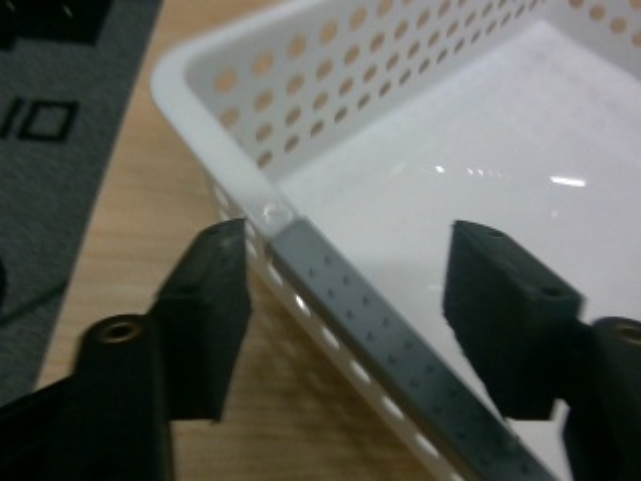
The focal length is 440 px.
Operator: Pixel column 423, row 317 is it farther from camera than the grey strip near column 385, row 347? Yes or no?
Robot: yes
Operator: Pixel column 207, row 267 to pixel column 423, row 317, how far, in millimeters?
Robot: Straight line: 124 millimeters.
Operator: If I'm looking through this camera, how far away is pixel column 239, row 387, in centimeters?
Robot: Depth: 15.5 centimeters.
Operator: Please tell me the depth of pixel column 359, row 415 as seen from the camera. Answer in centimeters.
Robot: Looks like 15.5 centimeters.
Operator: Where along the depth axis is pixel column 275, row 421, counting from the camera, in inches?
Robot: It's roughly 5.9 inches from the lens.
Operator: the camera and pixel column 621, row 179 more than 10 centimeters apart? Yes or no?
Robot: yes
